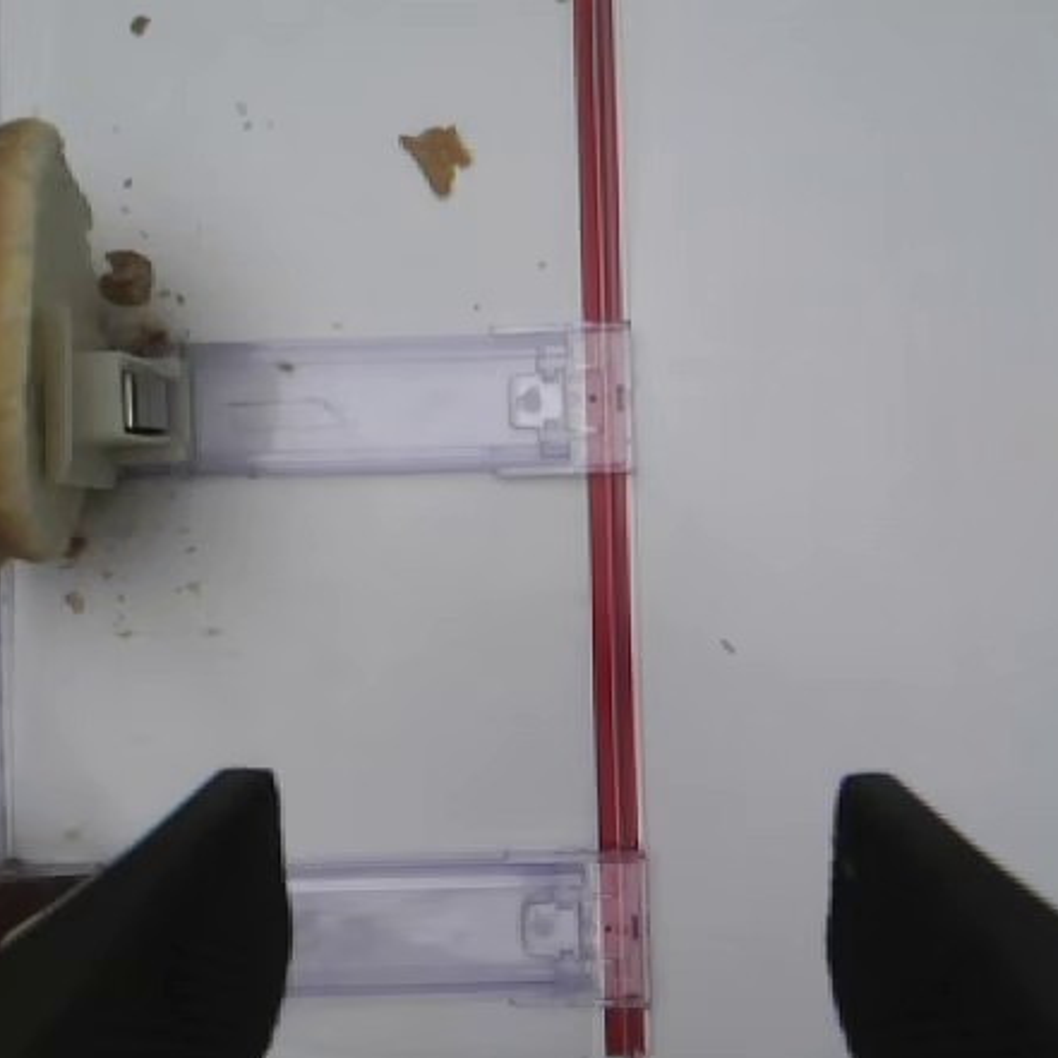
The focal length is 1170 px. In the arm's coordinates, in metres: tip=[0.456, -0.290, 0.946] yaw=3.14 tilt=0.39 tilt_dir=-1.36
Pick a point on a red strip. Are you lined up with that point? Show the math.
Red strip: pixel (615, 708)
Going straight down, the gripper lands at: (615, 668)
Error right in the picture ≈ 0.000 m
Error up in the picture ≈ -0.010 m
Picture right, in the arm's axes = (cos(yaw), sin(yaw)) = (cos(3.14), sin(3.14)) = (-1.000, 0.002)
Picture up, in the arm's axes = (-sin(yaw), cos(yaw)) = (-0.002, -1.000)
Move = error right * picture right + error up * picture up = 0.000 * (-1.000, 0.002) + (-0.010) * (-0.002, -1.000) = (0.000, 0.010) m
New position = tip + move = (0.456, -0.290) + (0.000, 0.010) = (0.456, -0.280) m
Length of the move = sqrt(0.000^2 + 0.010^2) = 0.010 m
Lined up (within 0.02 m)? 0.010 < 0.02, so yes
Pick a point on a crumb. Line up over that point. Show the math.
Crumb: pixel (440, 149)
Going straight down, the gripper lands at: (615, 668)
Error right in the picture ≈ -0.045 m
Error up in the picture ≈ 0.135 m
Picture right, in the arm's axes = (cos(yaw), sin(yaw)) = (cos(3.14), sin(3.14)) = (-1.000, 0.002)
Picture up, in the arm's axes = (-sin(yaw), cos(yaw)) = (-0.002, -1.000)
Move = error right * picture right + error up * picture up = -0.045 * (-1.000, 0.002) + 0.135 * (-0.002, -1.000) = (0.045, -0.135) m
New position = tip + move = (0.456, -0.290) + (0.045, -0.135) = (0.501, -0.425) m
Length of the move = sqrt(0.045^2 + (-0.135)^2) = 0.142 m
Already lined up (within 0.02 m)? 0.142 >= 0.02, so no
